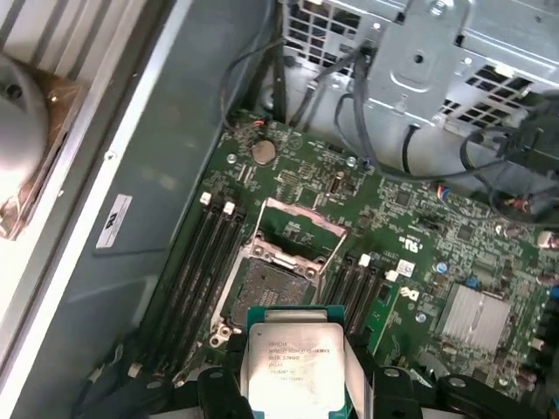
Out of the point at (363, 140) and the point at (244, 229), the one further from the camera is the point at (244, 229).
Relative to the point at (462, 15), the point at (355, 323) is further back by 0.065 meters.
Of the point at (16, 388) and the point at (441, 168), the camera is closer to the point at (16, 388).
The depth of the point at (293, 383) is 0.154 meters.
